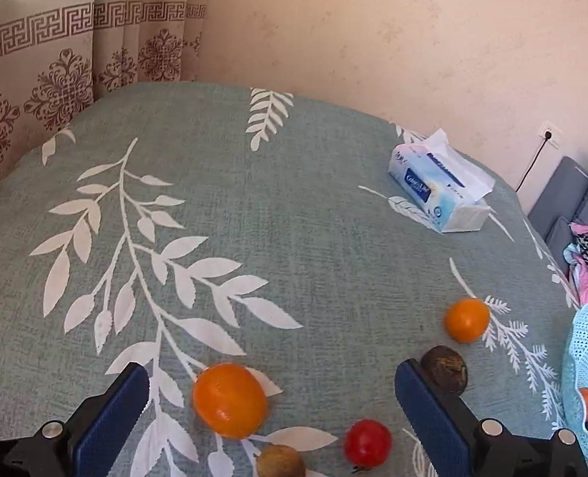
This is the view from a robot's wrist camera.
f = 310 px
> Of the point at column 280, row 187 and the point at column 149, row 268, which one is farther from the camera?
The point at column 280, row 187, I'd say.
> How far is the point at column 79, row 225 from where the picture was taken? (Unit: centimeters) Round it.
Roughly 20 centimetres.
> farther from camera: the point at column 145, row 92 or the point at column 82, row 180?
It's the point at column 145, row 92.
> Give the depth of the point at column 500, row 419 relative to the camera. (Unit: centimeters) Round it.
18 centimetres or so.
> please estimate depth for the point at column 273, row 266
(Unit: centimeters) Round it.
23 centimetres, roughly.
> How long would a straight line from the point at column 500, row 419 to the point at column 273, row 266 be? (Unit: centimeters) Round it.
That's roughly 23 centimetres.
